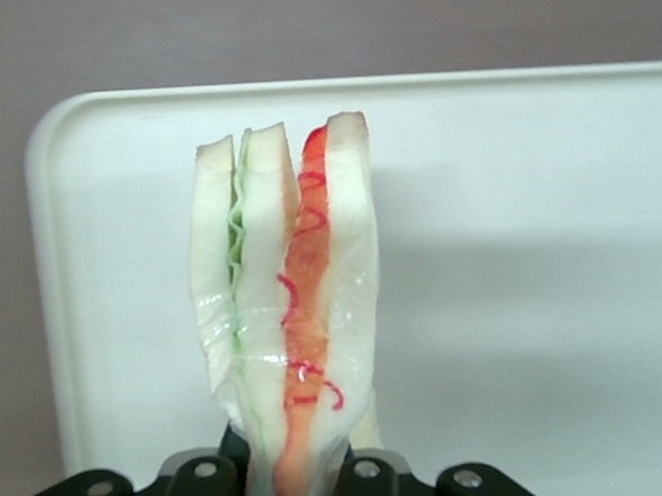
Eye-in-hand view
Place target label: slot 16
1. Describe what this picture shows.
A dark gripper holds a sandwich in clear wrap, with green and orange-red fillings between white bread slices, above a white tray on a grayish-brown surface.
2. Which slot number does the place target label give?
The label gives slot 16.
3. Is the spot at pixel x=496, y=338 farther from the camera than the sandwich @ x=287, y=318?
yes
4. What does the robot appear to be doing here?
The gripper seems to be picking up or placing a wrapped sandwich over a white tray.
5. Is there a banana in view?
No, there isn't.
